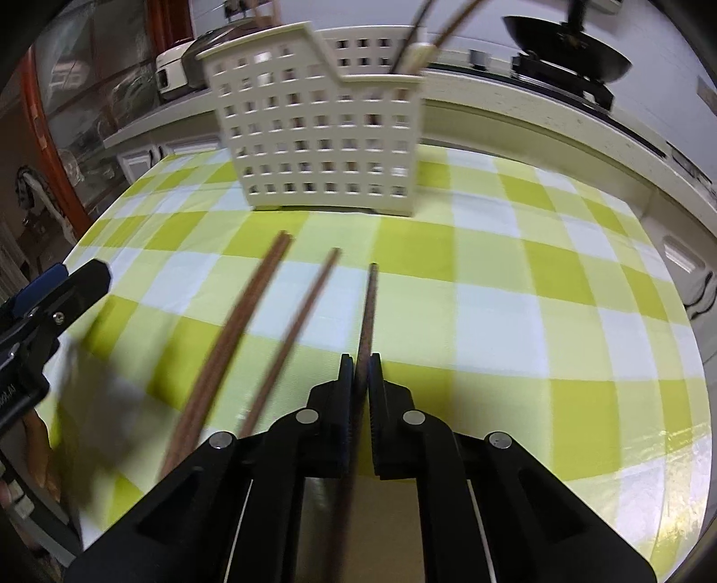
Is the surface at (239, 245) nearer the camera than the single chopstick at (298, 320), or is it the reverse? The single chopstick at (298, 320) is the nearer one.
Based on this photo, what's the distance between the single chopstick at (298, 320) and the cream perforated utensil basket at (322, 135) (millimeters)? approx 121 mm
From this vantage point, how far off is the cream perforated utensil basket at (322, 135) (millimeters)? I'd estimate 160 mm.
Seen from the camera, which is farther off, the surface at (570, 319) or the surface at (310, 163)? The surface at (310, 163) is further.
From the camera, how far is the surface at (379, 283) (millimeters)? Roughly 166 mm.
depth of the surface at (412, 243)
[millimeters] Somewhere near 187 mm.
